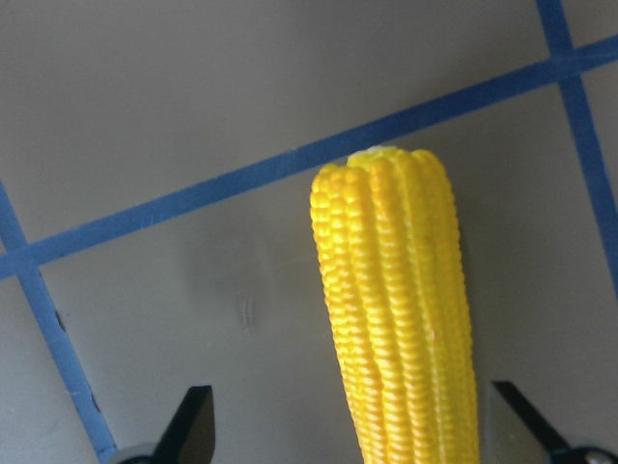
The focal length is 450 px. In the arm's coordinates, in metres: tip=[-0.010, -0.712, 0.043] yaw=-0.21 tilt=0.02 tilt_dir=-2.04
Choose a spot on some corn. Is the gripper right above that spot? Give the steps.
Corn: at (382, 208)
Spot straight below the gripper: (344, 382)
Offset right in the image ~ 0.013 m
Offset up in the image ~ 0.066 m
Image right, in the arm's axes = (cos(yaw), sin(yaw)) = (cos(-0.21), sin(-0.21)) = (0.978, -0.208)
Image up, in the arm's axes = (-sin(yaw), cos(yaw)) = (0.208, 0.978)
Move = offset right * image right + offset up * image up = 0.013 * (0.978, -0.208) + 0.066 * (0.208, 0.978) = (0.026, 0.062) m
Target = tip + move = (-0.010, -0.712) + (0.026, 0.062) = (0.016, -0.650) m
Length of the move = sqrt(0.026**2 + 0.062**2) = 0.067 m
Lined up (within 0.02 m)? 0.067 >= 0.02, so no
